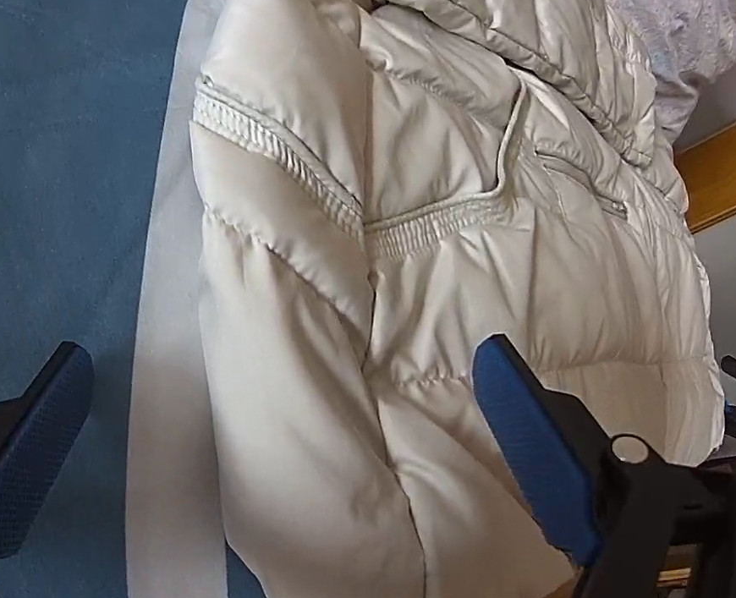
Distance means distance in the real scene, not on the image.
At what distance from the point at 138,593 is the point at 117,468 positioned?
3.4 cm

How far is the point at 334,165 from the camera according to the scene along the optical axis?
0.455 feet

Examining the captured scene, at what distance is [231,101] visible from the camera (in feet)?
0.42

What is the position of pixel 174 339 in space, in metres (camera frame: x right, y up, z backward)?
(-0.051, -0.012, -0.132)

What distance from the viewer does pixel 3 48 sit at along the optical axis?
0.353ft

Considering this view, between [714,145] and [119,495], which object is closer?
[119,495]

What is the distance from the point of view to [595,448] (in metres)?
0.08

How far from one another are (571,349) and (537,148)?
93 millimetres

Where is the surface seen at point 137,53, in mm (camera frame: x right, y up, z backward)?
(-73, 77, -141)

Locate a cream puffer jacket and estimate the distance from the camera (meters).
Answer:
(441, 194), 0.170 meters

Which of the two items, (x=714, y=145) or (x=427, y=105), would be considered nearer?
(x=427, y=105)

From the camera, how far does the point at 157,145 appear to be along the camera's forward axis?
140 mm

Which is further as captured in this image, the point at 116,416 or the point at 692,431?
the point at 692,431

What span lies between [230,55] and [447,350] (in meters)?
0.10

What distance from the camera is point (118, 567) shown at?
105 millimetres

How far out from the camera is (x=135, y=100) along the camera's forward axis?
13.7 cm

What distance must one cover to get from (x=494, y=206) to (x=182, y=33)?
126 millimetres

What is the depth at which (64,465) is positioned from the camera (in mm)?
103
